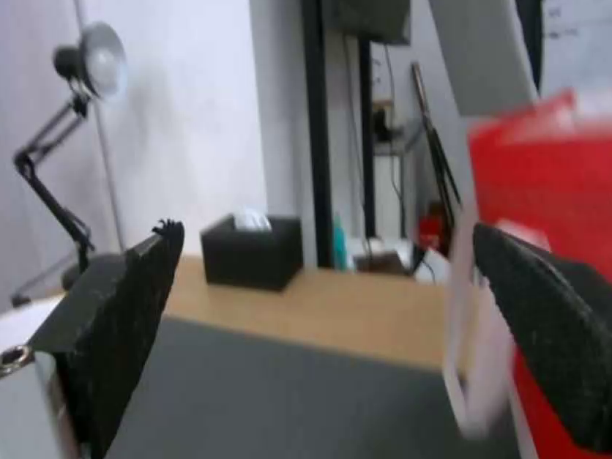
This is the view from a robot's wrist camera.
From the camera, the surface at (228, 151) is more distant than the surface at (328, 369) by 0.350 m.
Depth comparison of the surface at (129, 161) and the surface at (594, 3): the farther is the surface at (594, 3).
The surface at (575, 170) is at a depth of 0.161 m.
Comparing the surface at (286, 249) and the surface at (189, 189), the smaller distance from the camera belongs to the surface at (286, 249).
